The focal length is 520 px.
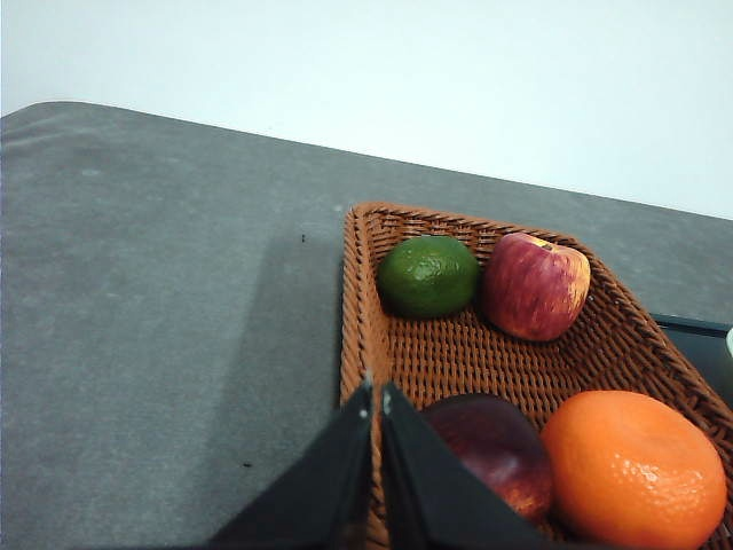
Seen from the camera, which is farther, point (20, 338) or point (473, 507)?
point (20, 338)

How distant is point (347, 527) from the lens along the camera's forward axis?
8.3 cm

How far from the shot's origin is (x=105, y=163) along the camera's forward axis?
0.528 meters

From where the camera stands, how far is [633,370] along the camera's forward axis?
1.036 ft

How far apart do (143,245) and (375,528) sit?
12.29 inches

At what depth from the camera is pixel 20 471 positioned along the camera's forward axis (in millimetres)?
228

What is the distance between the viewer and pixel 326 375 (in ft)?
1.052

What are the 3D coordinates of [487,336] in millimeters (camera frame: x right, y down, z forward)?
(76, 45, 373)

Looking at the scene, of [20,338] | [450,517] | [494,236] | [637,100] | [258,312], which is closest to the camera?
[450,517]

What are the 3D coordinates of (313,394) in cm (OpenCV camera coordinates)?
(-4.0, 7.1, 30.5)

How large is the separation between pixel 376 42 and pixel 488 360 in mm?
466

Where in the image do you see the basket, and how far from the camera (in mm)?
(457, 355), 346 mm

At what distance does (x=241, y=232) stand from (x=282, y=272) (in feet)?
0.240

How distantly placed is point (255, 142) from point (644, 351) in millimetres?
528

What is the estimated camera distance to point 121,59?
0.649m

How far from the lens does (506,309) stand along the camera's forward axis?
1.161ft

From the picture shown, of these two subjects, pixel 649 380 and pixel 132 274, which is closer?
pixel 649 380

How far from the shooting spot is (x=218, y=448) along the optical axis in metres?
0.259
